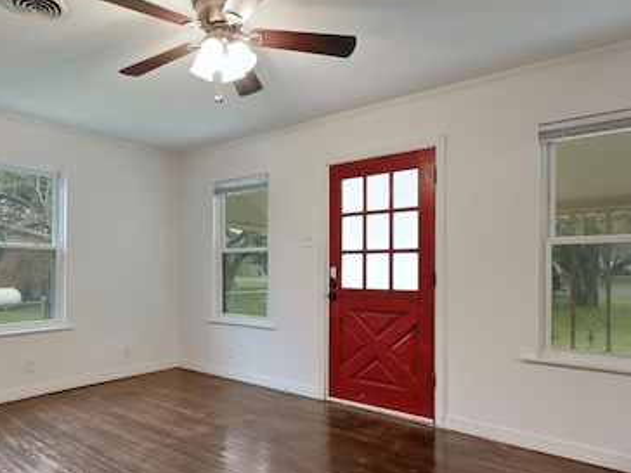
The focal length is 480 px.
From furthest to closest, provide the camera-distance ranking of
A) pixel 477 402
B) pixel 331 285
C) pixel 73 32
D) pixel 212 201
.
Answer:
1. pixel 212 201
2. pixel 331 285
3. pixel 477 402
4. pixel 73 32

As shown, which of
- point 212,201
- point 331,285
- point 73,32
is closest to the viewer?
point 73,32

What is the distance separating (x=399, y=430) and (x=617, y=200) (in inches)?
83.1

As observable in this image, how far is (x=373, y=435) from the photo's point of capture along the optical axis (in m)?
3.47

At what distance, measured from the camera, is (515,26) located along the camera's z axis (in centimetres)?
296

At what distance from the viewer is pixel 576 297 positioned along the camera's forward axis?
343cm

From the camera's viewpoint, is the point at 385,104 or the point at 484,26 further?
the point at 385,104

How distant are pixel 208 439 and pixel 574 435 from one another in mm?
2382

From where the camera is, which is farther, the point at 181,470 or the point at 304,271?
the point at 304,271

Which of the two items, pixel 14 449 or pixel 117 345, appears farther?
pixel 117 345

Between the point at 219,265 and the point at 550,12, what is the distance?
3.69 meters

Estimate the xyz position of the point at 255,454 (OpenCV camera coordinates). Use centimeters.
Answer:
(-40, 142, 298)

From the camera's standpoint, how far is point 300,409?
401 cm

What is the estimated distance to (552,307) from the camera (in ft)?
11.4

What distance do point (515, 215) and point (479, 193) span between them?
0.98 feet

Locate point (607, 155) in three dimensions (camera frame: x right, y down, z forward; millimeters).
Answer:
(1829, -505, 3421)

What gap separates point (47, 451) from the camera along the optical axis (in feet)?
9.17

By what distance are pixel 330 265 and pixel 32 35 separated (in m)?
2.88

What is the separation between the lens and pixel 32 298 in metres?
4.11

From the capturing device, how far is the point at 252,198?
5078 millimetres

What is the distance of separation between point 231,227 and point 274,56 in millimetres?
2488

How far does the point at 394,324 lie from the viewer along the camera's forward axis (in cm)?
403

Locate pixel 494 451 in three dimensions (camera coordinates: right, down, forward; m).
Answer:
(1.16, 1.44, 3.31)
